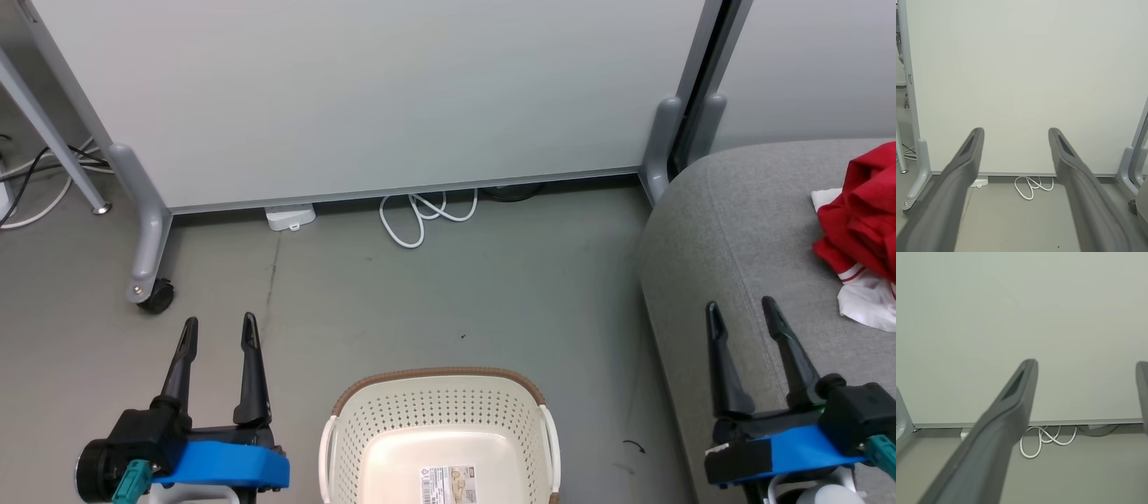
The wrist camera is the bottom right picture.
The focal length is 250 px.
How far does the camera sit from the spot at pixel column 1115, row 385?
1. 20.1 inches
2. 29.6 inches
2

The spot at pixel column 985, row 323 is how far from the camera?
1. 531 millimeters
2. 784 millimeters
2

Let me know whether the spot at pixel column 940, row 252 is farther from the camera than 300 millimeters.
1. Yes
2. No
1

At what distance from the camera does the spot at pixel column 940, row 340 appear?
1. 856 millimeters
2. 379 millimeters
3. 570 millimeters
1

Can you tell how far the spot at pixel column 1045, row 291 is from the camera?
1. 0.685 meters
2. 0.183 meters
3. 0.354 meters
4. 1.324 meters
1

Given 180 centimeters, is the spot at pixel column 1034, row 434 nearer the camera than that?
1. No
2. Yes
2

